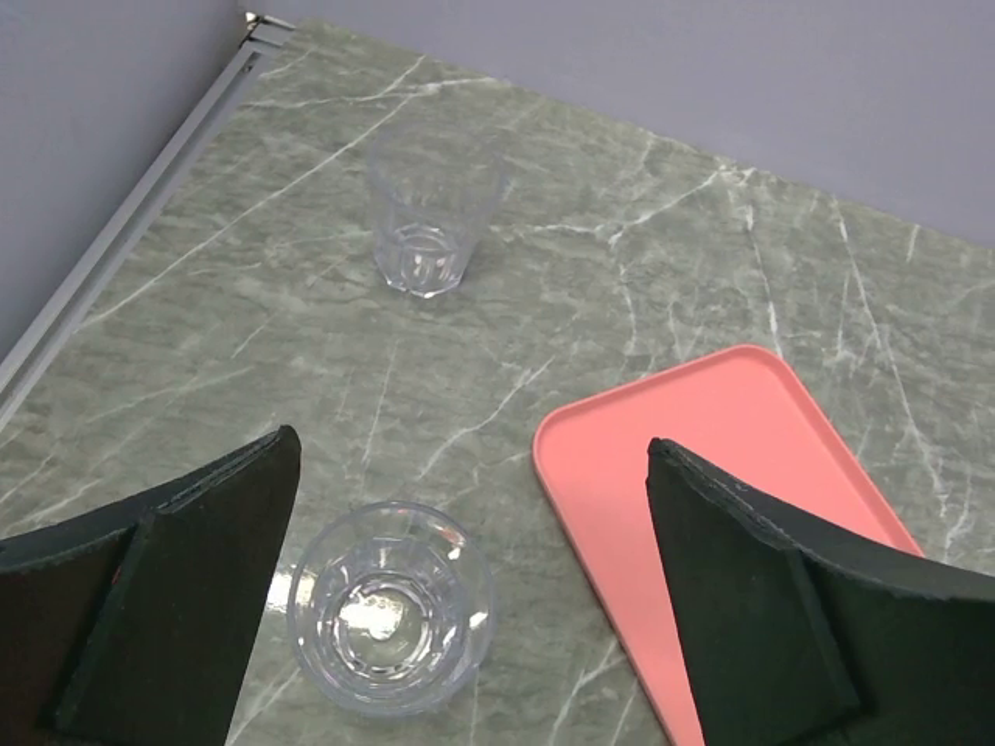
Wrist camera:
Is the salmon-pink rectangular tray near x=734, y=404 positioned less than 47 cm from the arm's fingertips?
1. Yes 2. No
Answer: 1. Yes
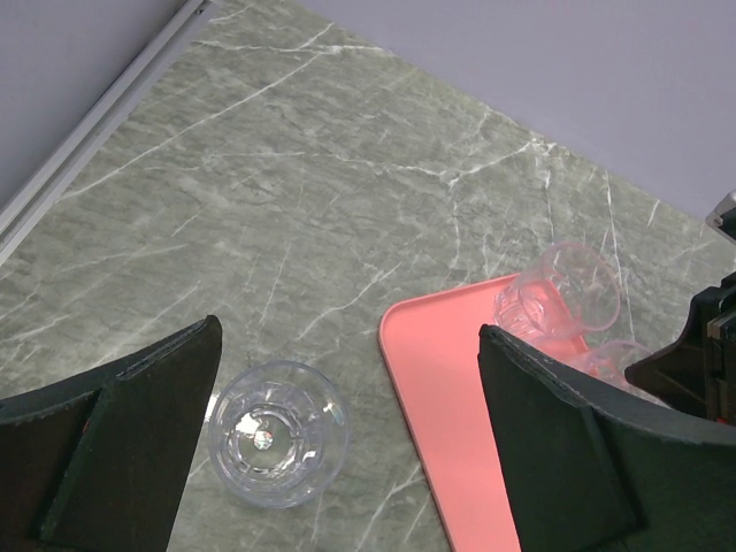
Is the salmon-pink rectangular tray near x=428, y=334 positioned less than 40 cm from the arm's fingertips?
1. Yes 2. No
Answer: 1. Yes
